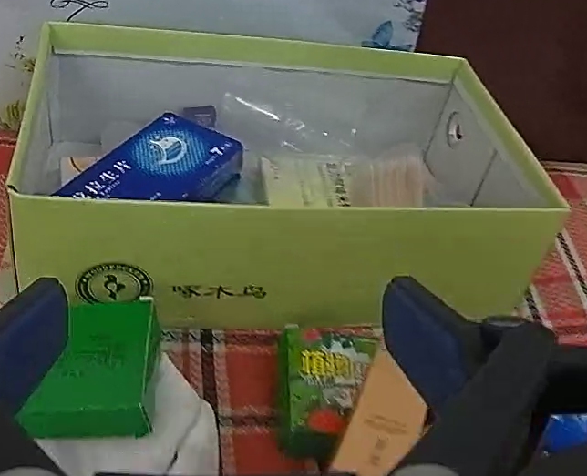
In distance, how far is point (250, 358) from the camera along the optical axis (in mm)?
341

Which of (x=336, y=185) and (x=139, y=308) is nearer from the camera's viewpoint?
(x=139, y=308)

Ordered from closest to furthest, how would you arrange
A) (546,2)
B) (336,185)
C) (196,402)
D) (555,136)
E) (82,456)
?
1. (82,456)
2. (196,402)
3. (336,185)
4. (546,2)
5. (555,136)

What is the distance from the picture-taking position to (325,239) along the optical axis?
1.027 ft

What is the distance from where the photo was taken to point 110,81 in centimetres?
40.3

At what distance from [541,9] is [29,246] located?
0.395 meters

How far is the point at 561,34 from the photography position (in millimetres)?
482

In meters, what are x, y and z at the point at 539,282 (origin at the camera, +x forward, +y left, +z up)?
(0.427, -0.162, -0.033)

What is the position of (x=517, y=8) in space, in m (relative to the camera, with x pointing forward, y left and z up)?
(0.462, -0.169, 0.163)

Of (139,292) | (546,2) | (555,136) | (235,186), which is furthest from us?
(555,136)

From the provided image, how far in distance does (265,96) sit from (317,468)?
0.779ft

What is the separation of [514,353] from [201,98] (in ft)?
1.170

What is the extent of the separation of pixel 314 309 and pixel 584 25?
324mm

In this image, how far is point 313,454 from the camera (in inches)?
11.93

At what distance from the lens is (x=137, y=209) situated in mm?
279

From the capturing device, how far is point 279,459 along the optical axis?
30.0 centimetres

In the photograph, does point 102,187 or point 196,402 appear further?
point 102,187

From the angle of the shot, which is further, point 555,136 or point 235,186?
point 555,136

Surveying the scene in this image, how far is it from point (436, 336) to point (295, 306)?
0.229 metres

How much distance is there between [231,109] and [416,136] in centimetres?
13.7

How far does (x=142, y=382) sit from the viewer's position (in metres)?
0.258

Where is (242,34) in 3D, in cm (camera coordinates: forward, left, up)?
(43.4, 3.3, 13.5)

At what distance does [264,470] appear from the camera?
0.294 metres
